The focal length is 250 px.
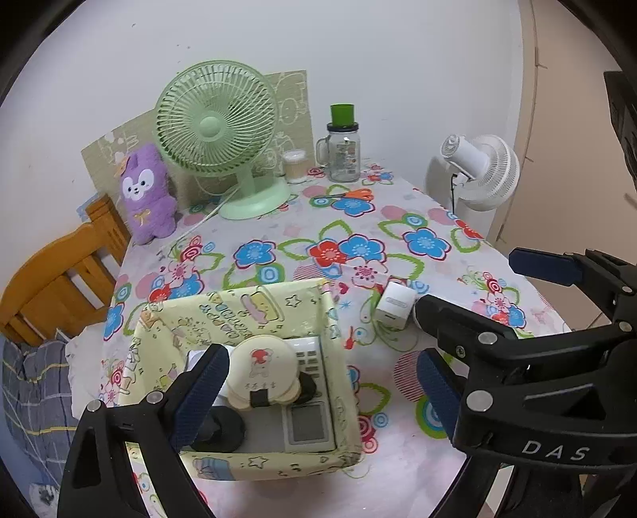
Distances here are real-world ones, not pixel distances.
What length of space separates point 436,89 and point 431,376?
87.6cm

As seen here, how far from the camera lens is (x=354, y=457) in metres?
0.114

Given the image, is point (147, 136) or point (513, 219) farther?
point (513, 219)

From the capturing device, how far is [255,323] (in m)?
0.235

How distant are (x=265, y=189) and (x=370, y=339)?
1.328 feet

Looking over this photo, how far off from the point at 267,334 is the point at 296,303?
53mm

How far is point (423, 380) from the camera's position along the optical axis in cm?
9.8

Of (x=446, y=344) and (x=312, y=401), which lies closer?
(x=446, y=344)

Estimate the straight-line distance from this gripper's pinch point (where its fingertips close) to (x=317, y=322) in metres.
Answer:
0.116

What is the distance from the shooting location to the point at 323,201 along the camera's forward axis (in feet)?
1.616

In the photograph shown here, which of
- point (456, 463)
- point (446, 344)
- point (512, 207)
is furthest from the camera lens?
point (512, 207)

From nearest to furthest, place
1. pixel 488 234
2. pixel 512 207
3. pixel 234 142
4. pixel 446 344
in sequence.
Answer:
pixel 446 344, pixel 234 142, pixel 512 207, pixel 488 234

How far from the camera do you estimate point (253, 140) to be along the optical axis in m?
0.345

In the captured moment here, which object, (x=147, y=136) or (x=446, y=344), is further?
(x=147, y=136)

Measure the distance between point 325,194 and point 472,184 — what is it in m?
0.530

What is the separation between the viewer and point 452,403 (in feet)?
0.224

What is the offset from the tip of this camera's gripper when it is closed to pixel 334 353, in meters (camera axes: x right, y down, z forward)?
(0.010, 0.018, 0.036)

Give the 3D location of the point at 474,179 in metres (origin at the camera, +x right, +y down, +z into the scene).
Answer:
(0.509, -0.328, 0.645)

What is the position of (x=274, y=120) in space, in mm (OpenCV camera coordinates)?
(-76, -260, 338)

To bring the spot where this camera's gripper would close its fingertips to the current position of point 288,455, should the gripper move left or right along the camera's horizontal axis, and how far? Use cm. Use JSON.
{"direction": "left", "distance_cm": 2.0}

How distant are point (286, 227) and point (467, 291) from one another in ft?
1.061

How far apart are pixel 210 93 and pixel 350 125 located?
307 millimetres

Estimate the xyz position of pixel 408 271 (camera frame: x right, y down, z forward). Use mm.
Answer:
(128, -11, 340)

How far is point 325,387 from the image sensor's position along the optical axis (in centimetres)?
21.3

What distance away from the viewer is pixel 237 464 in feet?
0.369

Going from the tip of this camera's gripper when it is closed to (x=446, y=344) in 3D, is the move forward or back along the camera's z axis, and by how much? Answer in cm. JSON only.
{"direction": "back", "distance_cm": 4.5}

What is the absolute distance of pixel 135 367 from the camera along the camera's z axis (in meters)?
0.167
